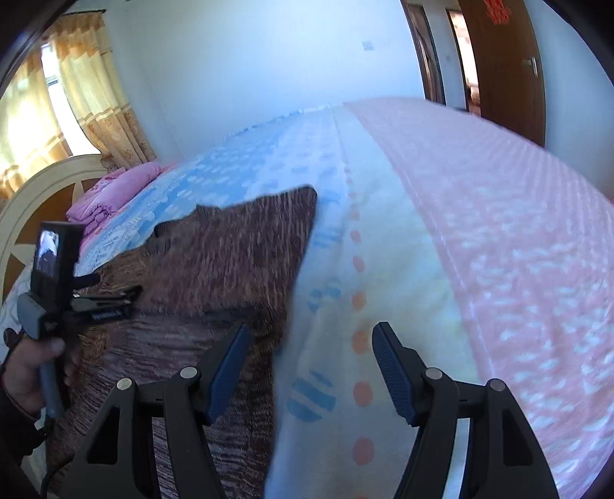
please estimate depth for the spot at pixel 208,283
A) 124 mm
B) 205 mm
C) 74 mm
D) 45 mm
B
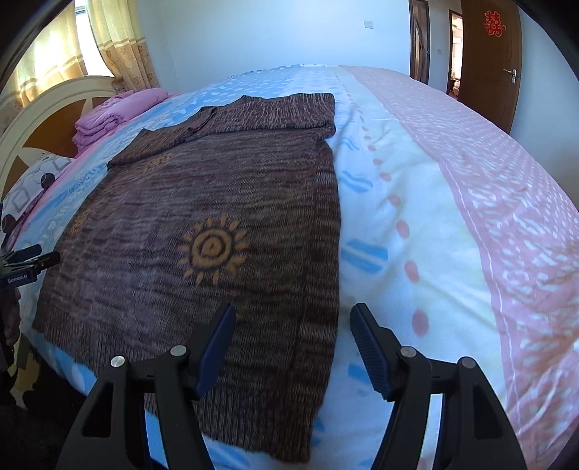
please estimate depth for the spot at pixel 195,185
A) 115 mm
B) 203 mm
B
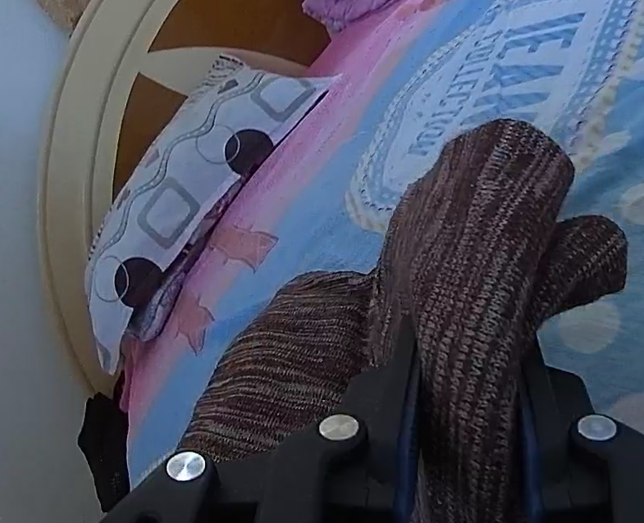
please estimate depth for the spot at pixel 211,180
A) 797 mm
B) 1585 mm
A
